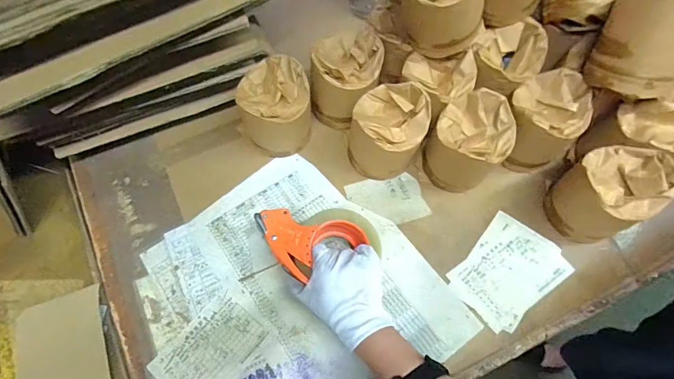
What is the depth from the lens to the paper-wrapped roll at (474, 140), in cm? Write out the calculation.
Edge pixels: (468, 92), (467, 190)
Physical size across the line of sight ≈ 14.0 cm
Size in the image = sqrt((468 - 467)^2 + (190 - 92)^2) = 98 px
Focal length ≈ 370 px
Depth = focal length * physical size / size in the image = 370 * 14.0 / 98 = 52.9 cm
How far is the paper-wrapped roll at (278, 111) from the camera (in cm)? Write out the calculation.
Edge pixels: (274, 54), (273, 157)
Physical size across the line of sight ≈ 15.1 cm
Size in the image = sqrt((274 - 273)^2 + (157 - 54)^2) = 103 px
Depth = focal length * physical size / size in the image = 370 * 15.1 / 103 = 54.2 cm
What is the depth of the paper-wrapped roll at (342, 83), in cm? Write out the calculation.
Edge pixels: (346, 31), (346, 128)
Physical size across the line of sight ≈ 14.9 cm
Size in the image = 128 - 31 = 97 px
Depth = focal length * physical size / size in the image = 370 * 14.9 / 97 = 56.8 cm
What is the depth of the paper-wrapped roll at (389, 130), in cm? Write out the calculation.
Edge pixels: (388, 83), (388, 179)
Physical size across the line of sight ≈ 13.8 cm
Size in the image = 179 - 83 = 96 px
Depth = focal length * physical size / size in the image = 370 * 13.8 / 96 = 53.2 cm
